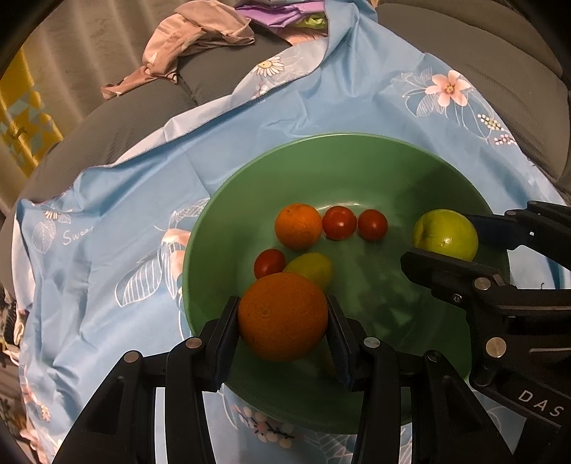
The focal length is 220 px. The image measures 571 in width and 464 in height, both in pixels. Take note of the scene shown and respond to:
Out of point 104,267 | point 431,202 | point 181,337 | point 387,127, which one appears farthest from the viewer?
point 387,127

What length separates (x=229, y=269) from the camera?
0.553ft

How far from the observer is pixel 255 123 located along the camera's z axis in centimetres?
35.6

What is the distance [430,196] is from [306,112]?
27.8cm

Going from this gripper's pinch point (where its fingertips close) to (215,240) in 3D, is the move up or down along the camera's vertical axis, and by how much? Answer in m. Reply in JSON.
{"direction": "up", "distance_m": 0.038}

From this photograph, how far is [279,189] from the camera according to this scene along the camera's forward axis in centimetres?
19.0

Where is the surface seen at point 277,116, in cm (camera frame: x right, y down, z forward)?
(-1.2, -20.3, 30.7)

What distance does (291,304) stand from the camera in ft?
0.308

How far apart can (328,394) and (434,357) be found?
69 mm

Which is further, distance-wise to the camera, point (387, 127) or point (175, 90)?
point (175, 90)

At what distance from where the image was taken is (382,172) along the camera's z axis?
176 mm

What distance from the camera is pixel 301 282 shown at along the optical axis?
10.5 centimetres

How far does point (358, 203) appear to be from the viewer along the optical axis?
204mm

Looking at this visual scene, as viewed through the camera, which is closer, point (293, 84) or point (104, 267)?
point (104, 267)

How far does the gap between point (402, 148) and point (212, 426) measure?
10.88 inches

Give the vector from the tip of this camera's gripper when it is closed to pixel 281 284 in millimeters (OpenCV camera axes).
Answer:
(-1, -16, -28)

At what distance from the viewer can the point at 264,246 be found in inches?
7.81

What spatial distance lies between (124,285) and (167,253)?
0.066 m

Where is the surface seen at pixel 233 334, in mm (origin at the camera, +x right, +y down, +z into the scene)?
(-23, 40, 91)

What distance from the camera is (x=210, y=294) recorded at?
136 millimetres

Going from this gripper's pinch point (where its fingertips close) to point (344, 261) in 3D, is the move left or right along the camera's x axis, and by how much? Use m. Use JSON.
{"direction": "right", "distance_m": 0.053}

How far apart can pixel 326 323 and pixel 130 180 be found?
453 millimetres

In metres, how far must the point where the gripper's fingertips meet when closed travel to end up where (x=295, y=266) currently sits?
0.037

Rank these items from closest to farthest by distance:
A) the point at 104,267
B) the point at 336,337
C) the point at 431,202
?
the point at 336,337, the point at 431,202, the point at 104,267

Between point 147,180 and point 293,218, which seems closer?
point 293,218

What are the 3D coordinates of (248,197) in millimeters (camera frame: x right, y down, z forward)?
(-30, -38, 177)

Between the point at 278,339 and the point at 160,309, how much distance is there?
0.555 feet
